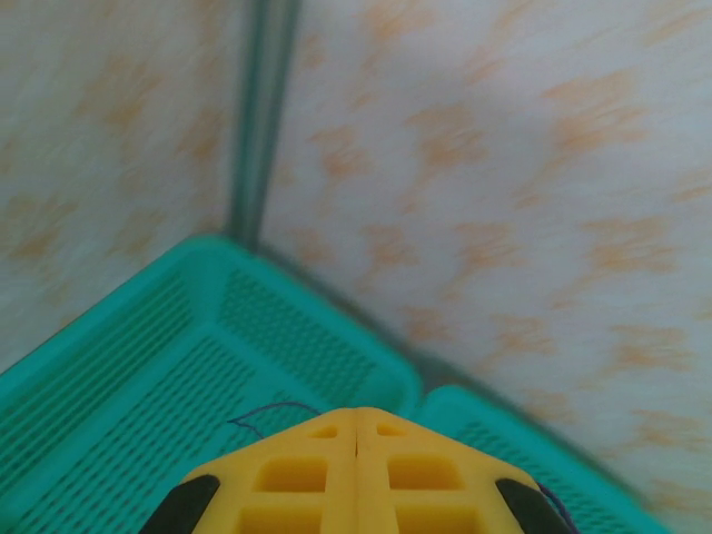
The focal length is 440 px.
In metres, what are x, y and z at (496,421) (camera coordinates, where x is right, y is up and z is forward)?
(0.131, -0.137, 0.390)

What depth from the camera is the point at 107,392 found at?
0.388 m

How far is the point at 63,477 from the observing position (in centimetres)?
36.0

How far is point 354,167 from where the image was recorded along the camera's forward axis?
370 millimetres

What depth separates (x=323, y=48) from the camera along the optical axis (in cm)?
31.9

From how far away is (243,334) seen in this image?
1.532 ft

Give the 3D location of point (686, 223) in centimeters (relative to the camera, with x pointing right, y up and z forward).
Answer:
(20.5, 2.7, 26.4)

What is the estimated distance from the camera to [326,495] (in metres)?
0.060

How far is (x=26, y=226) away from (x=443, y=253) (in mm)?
295

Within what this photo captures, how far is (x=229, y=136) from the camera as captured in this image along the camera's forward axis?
0.373m

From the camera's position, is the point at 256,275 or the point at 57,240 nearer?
the point at 57,240

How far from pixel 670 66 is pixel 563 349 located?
0.746 ft

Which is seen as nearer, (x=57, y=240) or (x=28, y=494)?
(x=57, y=240)

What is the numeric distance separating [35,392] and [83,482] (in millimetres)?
101

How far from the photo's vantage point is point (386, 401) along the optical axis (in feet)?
1.320

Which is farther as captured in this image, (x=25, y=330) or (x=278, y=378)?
(x=278, y=378)

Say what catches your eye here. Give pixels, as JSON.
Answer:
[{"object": "thin purple cable", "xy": [286, 404]}]

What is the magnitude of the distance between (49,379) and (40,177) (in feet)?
0.537
